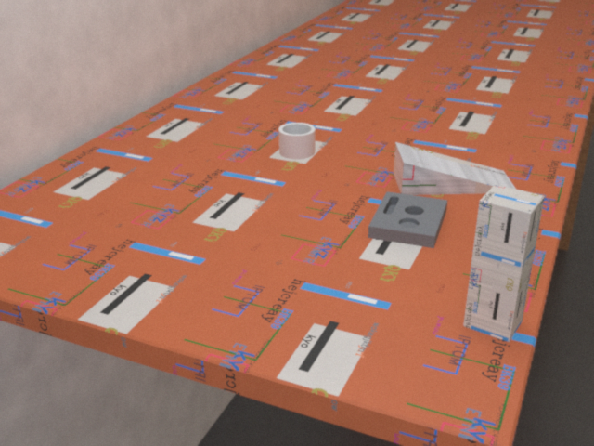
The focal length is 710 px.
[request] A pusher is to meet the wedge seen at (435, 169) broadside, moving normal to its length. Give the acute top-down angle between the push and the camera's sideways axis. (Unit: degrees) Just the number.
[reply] 88
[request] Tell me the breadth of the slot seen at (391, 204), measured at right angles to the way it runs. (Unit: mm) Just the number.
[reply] 11
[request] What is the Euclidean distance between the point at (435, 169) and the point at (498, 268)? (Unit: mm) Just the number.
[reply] 285
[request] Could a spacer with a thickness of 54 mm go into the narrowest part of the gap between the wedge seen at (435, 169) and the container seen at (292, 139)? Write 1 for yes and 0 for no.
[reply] 1
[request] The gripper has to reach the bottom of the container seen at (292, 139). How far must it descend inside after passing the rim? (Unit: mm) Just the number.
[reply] 27
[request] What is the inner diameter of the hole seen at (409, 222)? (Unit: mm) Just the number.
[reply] 22
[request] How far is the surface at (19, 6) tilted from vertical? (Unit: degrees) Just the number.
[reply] 0
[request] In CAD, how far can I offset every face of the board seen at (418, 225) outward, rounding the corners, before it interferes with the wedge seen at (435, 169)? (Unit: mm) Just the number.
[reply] 26
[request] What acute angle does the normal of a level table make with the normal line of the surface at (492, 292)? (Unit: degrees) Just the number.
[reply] 90
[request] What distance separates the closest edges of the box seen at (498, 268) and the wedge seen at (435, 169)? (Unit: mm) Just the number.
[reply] 235
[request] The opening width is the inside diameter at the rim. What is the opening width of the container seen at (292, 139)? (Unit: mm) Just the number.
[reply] 40
